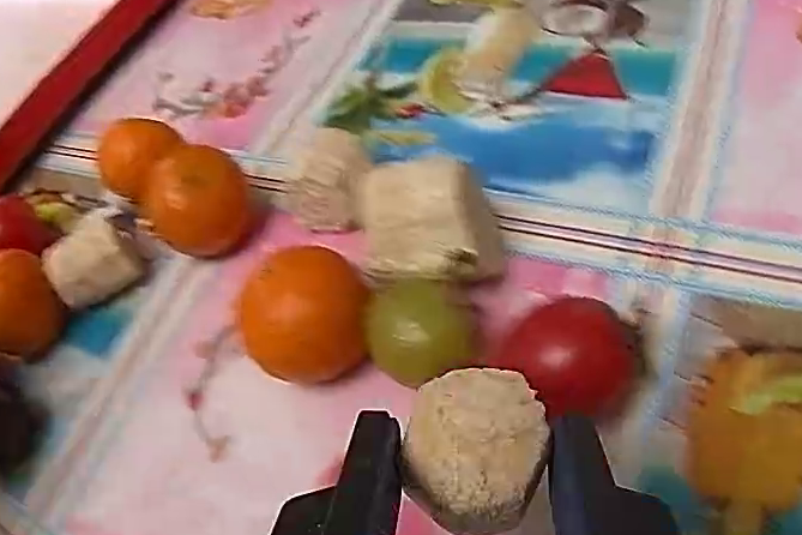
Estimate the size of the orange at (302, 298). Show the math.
Actual size ~ 3.5 cm
Edges: (302, 246), (302, 383)
Size in the image = 383 - 246 = 137 px
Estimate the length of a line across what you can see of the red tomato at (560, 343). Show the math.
Actual size ~ 2.9 cm
Edges: (527, 313), (621, 400)
Size in the image = sqrt((621 - 527)**2 + (400 - 313)**2) = 128 px
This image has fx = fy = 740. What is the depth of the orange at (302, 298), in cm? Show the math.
Depth = focal length * actual size / size in the image = 740 * 3.5 / 137 = 18.9 cm
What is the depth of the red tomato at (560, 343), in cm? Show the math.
Depth = focal length * actual size / size in the image = 740 * 2.9 / 128 = 16.8 cm
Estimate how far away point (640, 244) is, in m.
0.202
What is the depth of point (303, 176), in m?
0.214
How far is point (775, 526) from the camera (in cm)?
14.5
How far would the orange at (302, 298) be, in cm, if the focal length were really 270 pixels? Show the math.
Depth = focal length * actual size / size in the image = 270 * 3.5 / 137 = 6.9 cm
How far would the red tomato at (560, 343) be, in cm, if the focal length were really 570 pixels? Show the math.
Depth = focal length * actual size / size in the image = 570 * 2.9 / 128 = 12.9 cm
